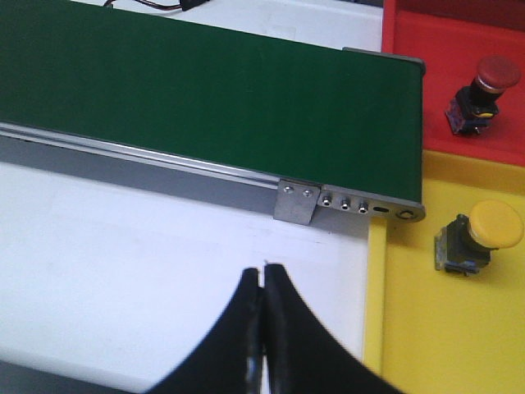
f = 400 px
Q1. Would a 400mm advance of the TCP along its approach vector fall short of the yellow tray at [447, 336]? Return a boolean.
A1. false

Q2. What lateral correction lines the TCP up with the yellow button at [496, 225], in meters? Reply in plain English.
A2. To be in line with the yellow button at [496, 225], the fingertips should slide 0.167m right.

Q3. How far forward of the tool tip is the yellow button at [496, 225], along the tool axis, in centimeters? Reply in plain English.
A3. Only counting the approach direction, the yellow button at [496, 225] is forward of the fingertip plane by 16.9cm.

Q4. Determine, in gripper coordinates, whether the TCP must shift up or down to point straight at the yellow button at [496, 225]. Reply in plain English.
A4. In the gripper frame, the vertical direction toward the yellow button at [496, 225] is down.

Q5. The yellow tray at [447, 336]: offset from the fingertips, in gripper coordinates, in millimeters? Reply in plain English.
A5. Measured from the fingertips in the gripper frame, the yellow tray at [447, 336] lies 146mm right, 155mm down and 167mm forward.

